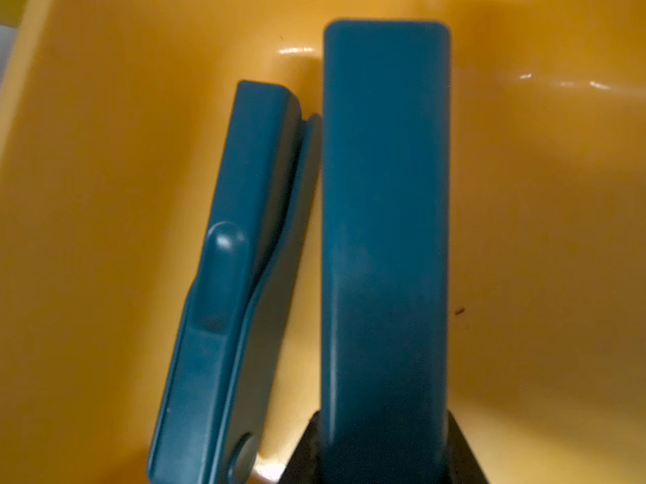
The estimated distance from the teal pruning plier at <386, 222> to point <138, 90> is 0.10 m.
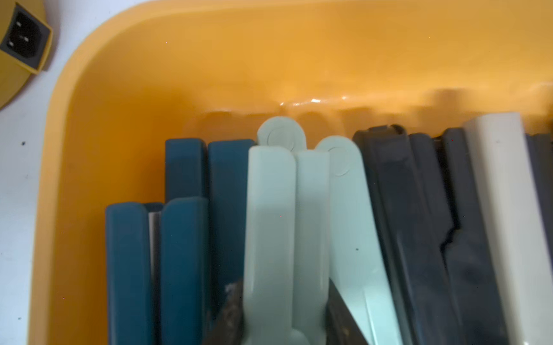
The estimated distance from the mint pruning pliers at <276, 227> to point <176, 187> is 0.07 m.
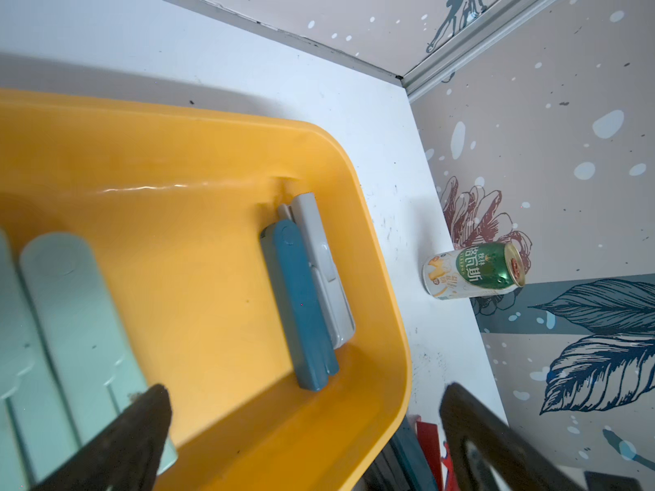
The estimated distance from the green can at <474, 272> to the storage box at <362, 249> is 0.20 m.
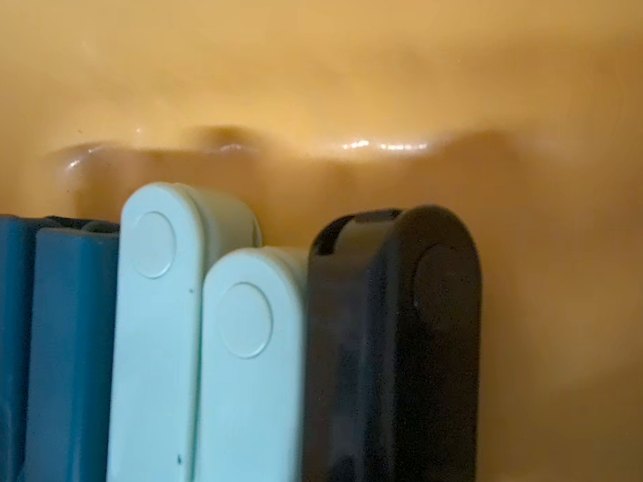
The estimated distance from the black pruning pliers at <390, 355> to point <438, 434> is 0.02 m.
